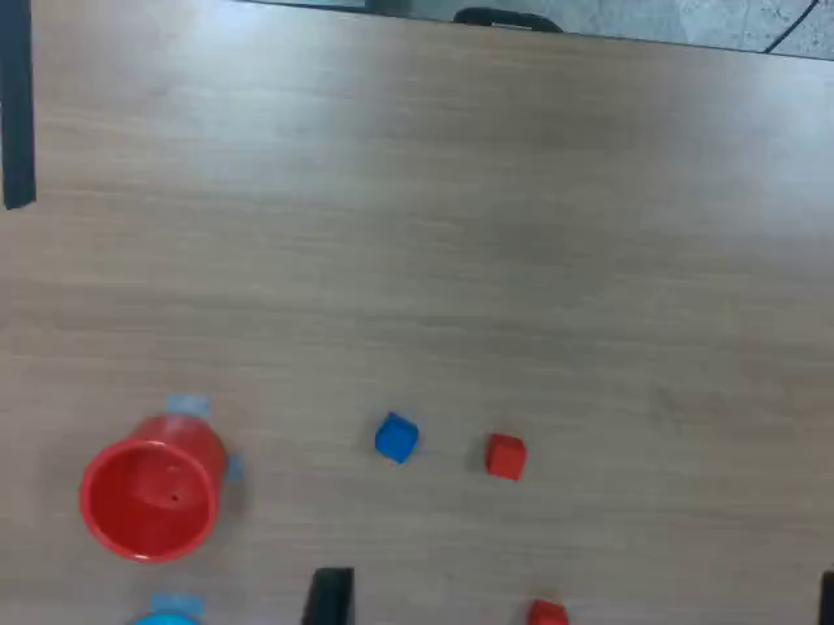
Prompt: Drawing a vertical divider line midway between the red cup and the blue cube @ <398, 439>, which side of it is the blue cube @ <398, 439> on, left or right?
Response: right

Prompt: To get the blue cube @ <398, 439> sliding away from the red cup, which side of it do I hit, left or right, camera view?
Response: left

